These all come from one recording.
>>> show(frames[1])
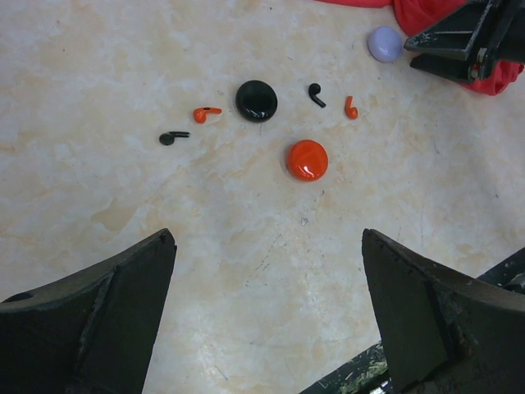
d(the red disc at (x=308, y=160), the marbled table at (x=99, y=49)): 252 millimetres
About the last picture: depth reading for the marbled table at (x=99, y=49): 335 millimetres
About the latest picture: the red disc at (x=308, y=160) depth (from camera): 364 millimetres
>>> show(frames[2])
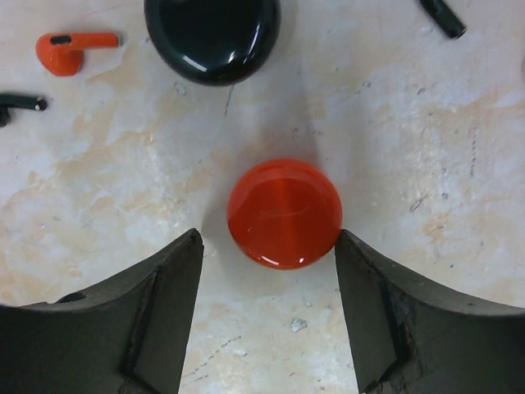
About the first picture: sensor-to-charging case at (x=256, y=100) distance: 358 millimetres
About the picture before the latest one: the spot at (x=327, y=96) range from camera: 411 millimetres
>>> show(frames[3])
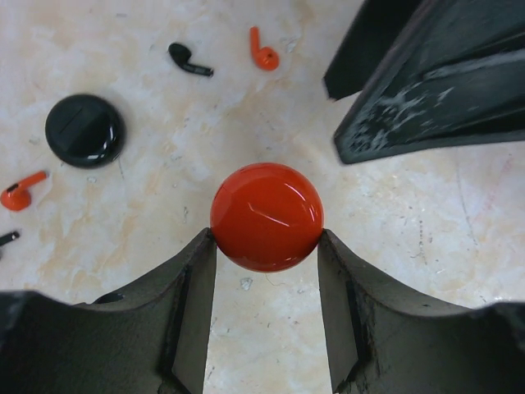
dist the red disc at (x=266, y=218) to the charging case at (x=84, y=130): 145 millimetres
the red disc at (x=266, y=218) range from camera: 128 millimetres
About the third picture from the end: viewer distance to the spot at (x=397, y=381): 108 millimetres
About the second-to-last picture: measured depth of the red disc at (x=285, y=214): 128 millimetres
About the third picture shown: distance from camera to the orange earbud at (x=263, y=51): 215 millimetres
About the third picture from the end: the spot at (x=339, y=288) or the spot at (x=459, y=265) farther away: the spot at (x=459, y=265)
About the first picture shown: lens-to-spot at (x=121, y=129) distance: 328 millimetres
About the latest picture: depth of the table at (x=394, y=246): 231 millimetres
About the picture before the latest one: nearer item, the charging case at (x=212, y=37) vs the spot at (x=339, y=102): the charging case at (x=212, y=37)
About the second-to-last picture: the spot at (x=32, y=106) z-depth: 140 millimetres
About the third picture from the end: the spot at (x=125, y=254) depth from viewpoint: 113 millimetres
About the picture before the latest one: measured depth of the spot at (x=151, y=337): 87 millimetres
